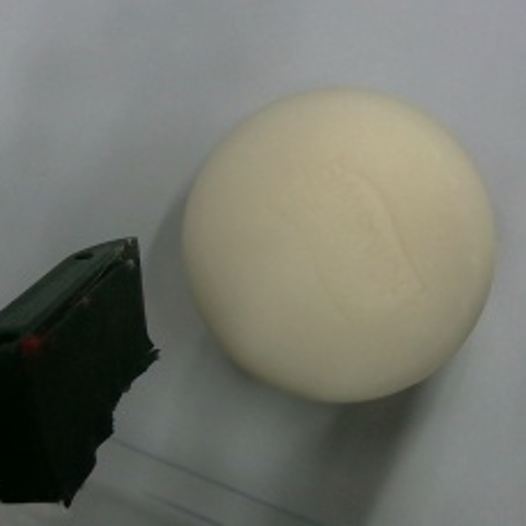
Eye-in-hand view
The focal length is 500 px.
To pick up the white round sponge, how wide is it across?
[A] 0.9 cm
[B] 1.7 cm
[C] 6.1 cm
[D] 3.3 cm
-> [C]
